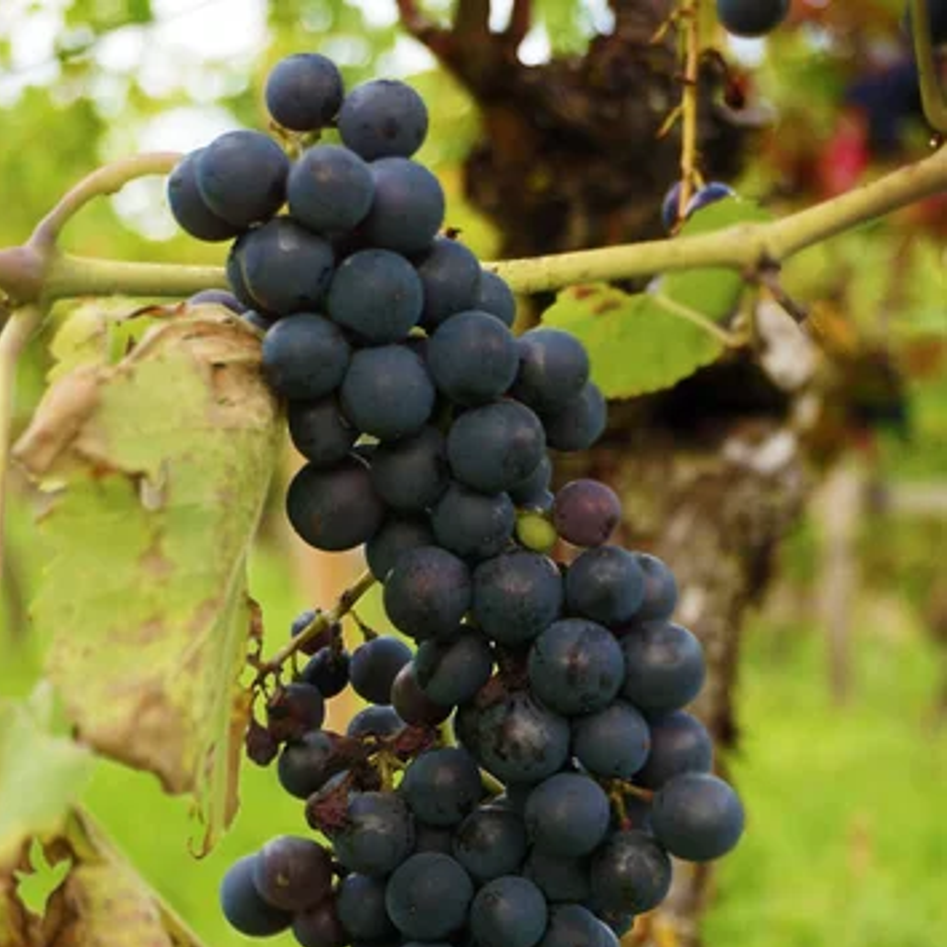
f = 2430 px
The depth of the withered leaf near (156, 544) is 38.6 centimetres.
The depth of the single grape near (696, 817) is 39.9 centimetres.
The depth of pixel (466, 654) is 41.2 centimetres.
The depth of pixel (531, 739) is 40.4 centimetres.
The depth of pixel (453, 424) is 40.1 centimetres.
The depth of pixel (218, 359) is 39.4 centimetres.
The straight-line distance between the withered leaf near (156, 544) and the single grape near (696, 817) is 9.9 centimetres.
